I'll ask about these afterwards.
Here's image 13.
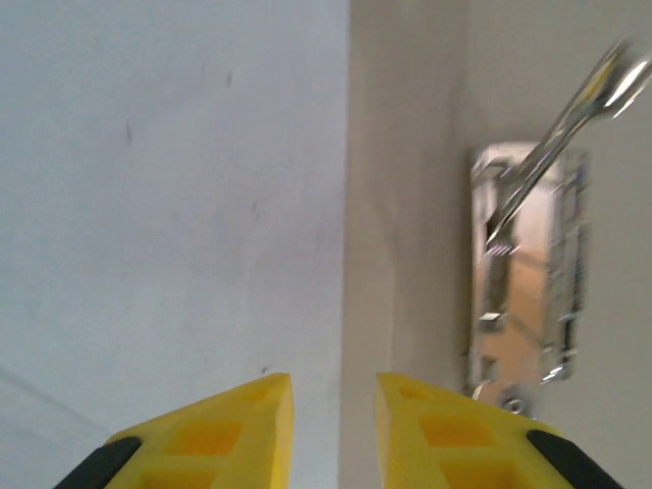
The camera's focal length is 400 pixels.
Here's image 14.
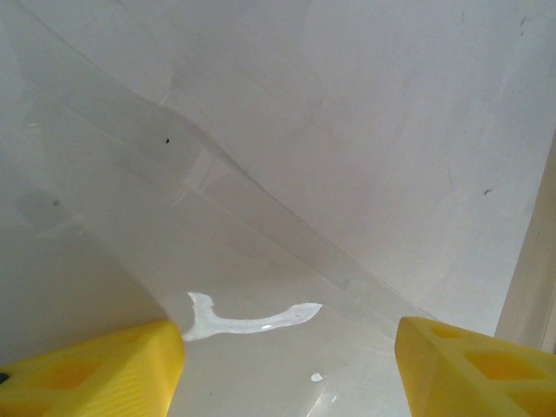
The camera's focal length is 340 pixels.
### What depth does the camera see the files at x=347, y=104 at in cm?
9.4 cm

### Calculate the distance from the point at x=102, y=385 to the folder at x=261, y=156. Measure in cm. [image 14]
5.9 cm

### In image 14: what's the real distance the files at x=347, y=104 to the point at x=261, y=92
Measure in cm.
2.6 cm

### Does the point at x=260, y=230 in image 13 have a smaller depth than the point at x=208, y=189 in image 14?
no

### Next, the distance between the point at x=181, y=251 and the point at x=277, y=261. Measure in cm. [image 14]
2.7 cm

